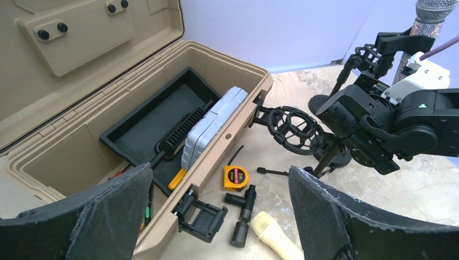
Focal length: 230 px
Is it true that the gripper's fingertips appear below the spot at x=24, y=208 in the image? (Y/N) N.
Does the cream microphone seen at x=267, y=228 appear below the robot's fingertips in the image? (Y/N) Y.
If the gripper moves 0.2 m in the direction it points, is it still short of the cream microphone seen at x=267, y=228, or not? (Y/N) N
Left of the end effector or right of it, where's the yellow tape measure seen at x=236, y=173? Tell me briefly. Hmm, right.
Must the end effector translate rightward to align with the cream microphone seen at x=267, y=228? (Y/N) Y
